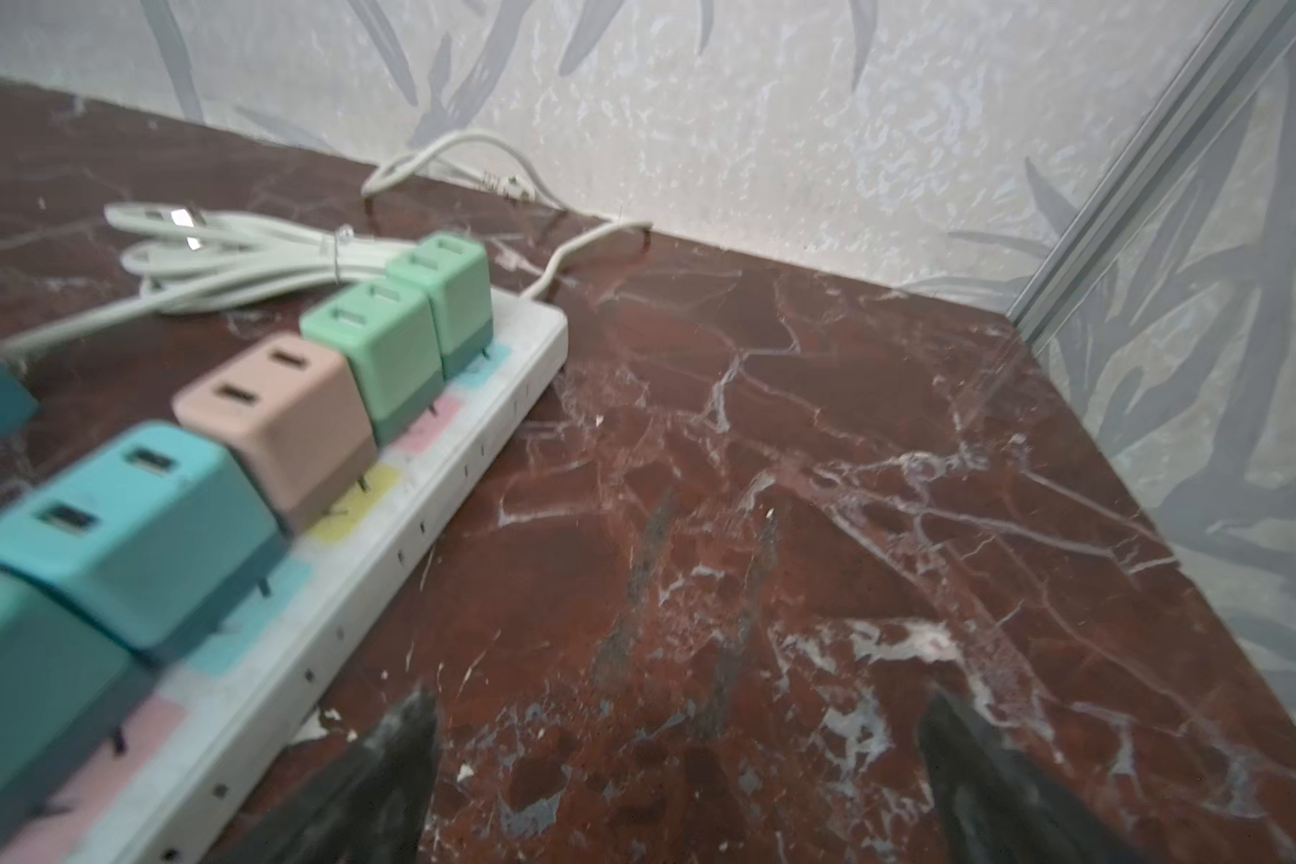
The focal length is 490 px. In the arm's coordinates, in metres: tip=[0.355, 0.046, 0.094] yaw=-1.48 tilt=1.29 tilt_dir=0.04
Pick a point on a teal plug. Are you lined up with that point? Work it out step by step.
Teal plug: pixel (146, 535)
Where the gripper would land if lowered vertically: (619, 819)
Gap right in the image ≈ -0.123 m
Gap up in the image ≈ 0.035 m
Image right, in the arm's axes = (cos(yaw), sin(yaw)) = (cos(-1.48), sin(-1.48)) = (0.091, -0.996)
Image up, in the arm's axes = (-sin(yaw), cos(yaw)) = (0.996, 0.091)
Move = gap right × image right + gap up × image up = -0.123 × (0.091, -0.996) + 0.035 × (0.996, 0.091) = (0.024, 0.126) m
New position = tip + move = (0.355, 0.046) + (0.024, 0.126) = (0.379, 0.172) m
Length of the move = √(0.024² + 0.126²) = 0.128 m
Lined up (within 0.02 m)? 0.128 ≥ 0.02, so no
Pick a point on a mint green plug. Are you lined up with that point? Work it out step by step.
Mint green plug: pixel (443, 268)
Where the gripper would land if lowered vertically: (619, 819)
Gap right in the image ≈ -0.095 m
Gap up in the image ≈ 0.161 m
Image right, in the arm's axes = (cos(yaw), sin(yaw)) = (cos(-1.48), sin(-1.48)) = (0.091, -0.996)
Image up, in the arm's axes = (-sin(yaw), cos(yaw)) = (0.996, 0.091)
Move = gap right × image right + gap up × image up = -0.095 × (0.091, -0.996) + 0.161 × (0.996, 0.091) = (0.152, 0.109) m
New position = tip + move = (0.355, 0.046) + (0.152, 0.109) = (0.507, 0.155) m
Length of the move = √(0.152² + 0.109²) = 0.187 m
Lined up (within 0.02 m)? 0.187 ≥ 0.02, so no
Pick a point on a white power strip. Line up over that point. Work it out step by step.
White power strip: pixel (155, 799)
Where the gripper would land if lowered vertically: (619, 819)
Gap right in the image ≈ -0.116 m
Gap up in the image ≈ -0.005 m, ignoring height (the point only appears above the landing spot because of the viewpoint)
Image right, in the arm's axes = (cos(yaw), sin(yaw)) = (cos(-1.48), sin(-1.48)) = (0.091, -0.996)
Image up, in the arm's axes = (-sin(yaw), cos(yaw)) = (0.996, 0.091)
Move = gap right × image right + gap up × image up = -0.116 × (0.091, -0.996) + (-0.005) × (0.996, 0.091) = (-0.016, 0.115) m
New position = tip + move = (0.355, 0.046) + (-0.016, 0.115) = (0.339, 0.161) m
Length of the move = √((-0.016)² + 0.115²) = 0.116 m
Lined up to begin with (within 0.02 m)? 0.116 ≥ 0.02, so no
